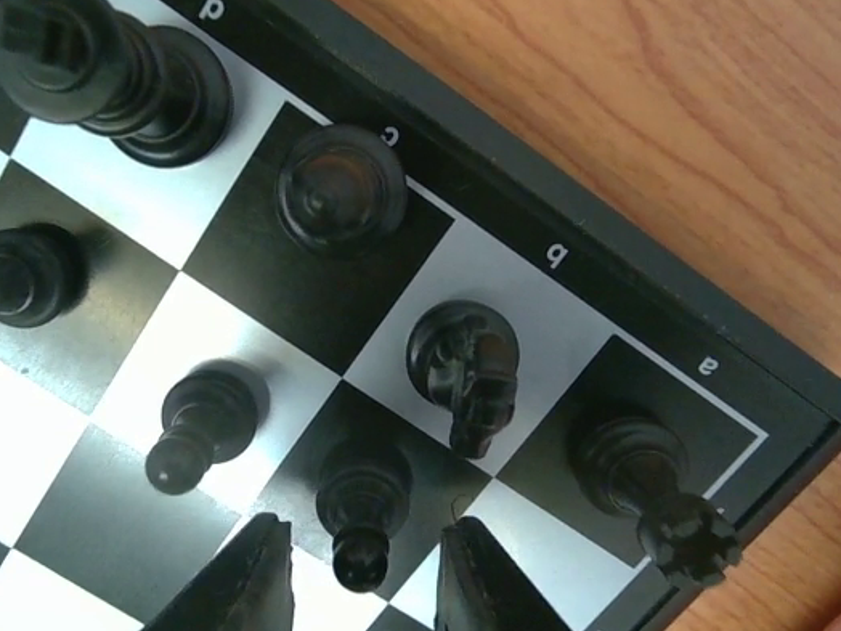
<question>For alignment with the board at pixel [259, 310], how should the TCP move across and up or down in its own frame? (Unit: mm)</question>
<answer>Go 18mm to the left and 30mm up.</answer>
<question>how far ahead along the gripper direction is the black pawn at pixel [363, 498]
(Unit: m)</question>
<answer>0.007m.</answer>
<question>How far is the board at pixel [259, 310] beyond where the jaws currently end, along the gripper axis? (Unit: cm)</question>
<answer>Roughly 2.2cm.</answer>
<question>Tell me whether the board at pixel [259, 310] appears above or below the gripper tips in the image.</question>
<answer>The board at pixel [259, 310] appears above the gripper tips in the image.</answer>
